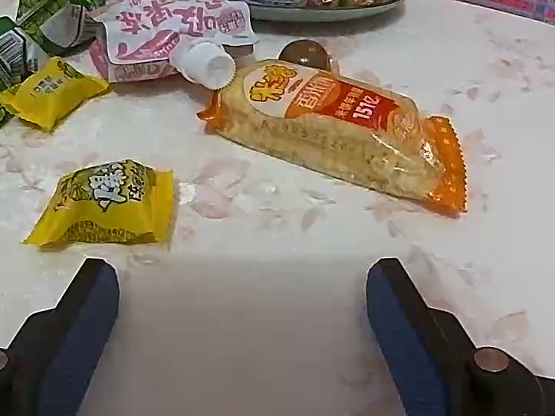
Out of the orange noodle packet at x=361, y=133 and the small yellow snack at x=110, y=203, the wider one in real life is the orange noodle packet.
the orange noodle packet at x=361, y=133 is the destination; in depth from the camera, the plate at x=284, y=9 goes closer
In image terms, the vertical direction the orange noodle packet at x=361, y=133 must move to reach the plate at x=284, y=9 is up.
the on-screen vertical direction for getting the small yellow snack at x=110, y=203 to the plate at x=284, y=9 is up
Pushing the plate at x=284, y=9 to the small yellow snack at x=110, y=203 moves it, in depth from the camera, closer
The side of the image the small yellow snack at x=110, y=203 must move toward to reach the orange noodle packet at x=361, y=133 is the right.
